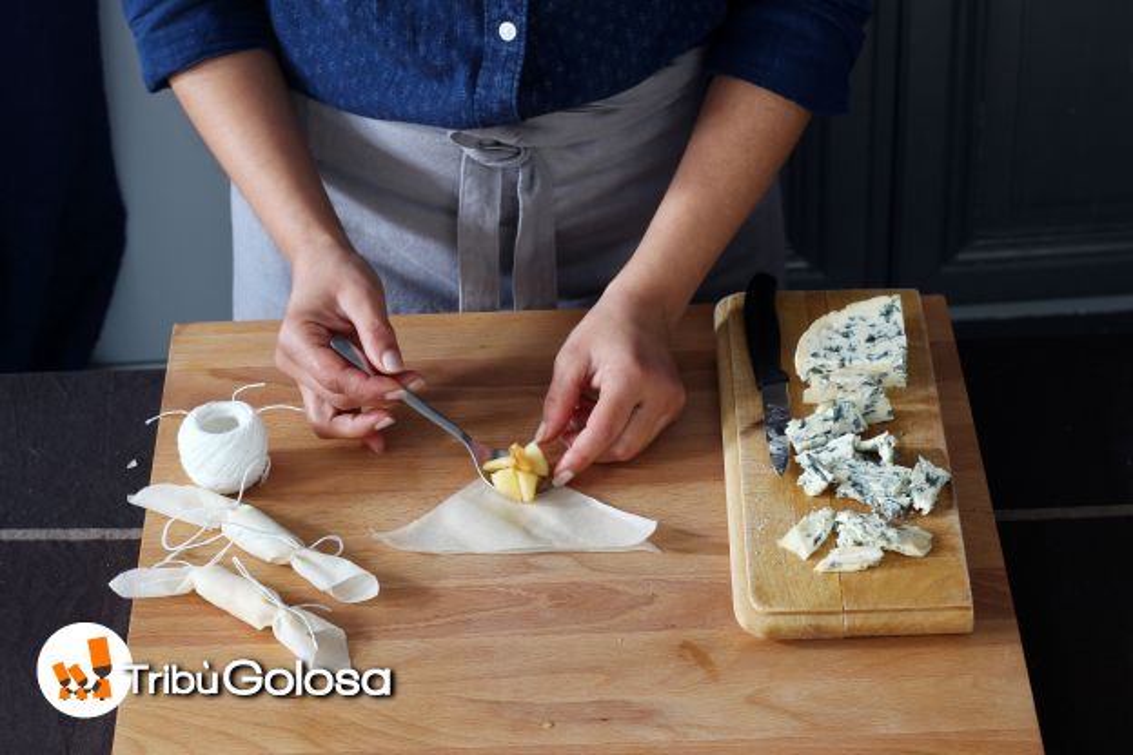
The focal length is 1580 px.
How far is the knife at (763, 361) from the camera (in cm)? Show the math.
Opposite edges: (756, 274), (780, 475)
True size across the line of sight ≈ 16.3 cm
Size in the image = √((780 − 756)² + (475 − 274)²) = 202 px
Distance from the camera = focal length × true size ÷ size in the image = 1580 × 16.3 ÷ 202 = 127.5 cm
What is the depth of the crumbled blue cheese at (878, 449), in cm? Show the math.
Opposite edges: (854, 447), (896, 447)
True size across the line of sight ≈ 3.2 cm
Size in the image = 896 − 854 = 42 px
Distance from the camera = focal length × true size ÷ size in the image = 1580 × 3.2 ÷ 42 = 120.4 cm
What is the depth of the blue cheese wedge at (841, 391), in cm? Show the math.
Opposite edges: (803, 390), (892, 409)
True size across the line of sight ≈ 7.1 cm
Size in the image = √((892 − 803)² + (409 − 390)²) = 91 px
Distance from the camera = focal length × true size ÷ size in the image = 1580 × 7.1 ÷ 91 = 123.3 cm
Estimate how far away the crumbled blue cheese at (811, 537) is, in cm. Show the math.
Opposite edges: (790, 553), (833, 509)
True size across the line of sight ≈ 4.3 cm
Size in the image = √((833 − 790)² + (553 − 509)²) = 62 px
Distance from the camera = focal length × true size ÷ size in the image = 1580 × 4.3 ÷ 62 = 109.6 cm
